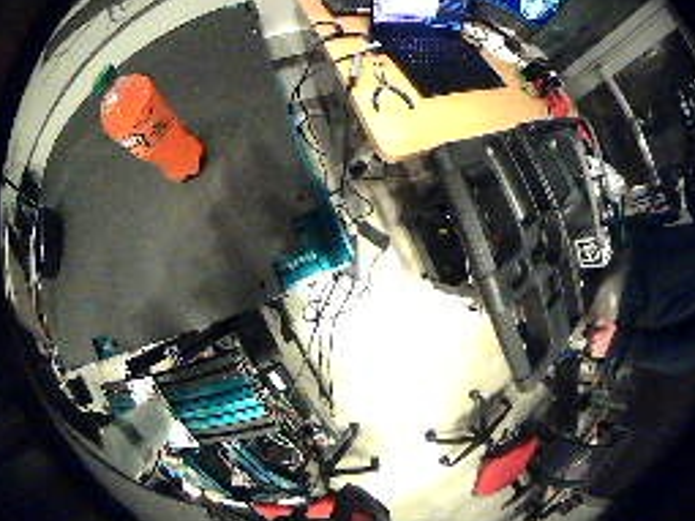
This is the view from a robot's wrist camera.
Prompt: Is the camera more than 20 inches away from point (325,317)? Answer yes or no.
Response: Yes

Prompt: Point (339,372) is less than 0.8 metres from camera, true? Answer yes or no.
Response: No

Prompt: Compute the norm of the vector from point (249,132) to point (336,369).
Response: approx 1225 millimetres

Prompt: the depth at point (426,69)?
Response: It's roughly 320 millimetres from the lens.

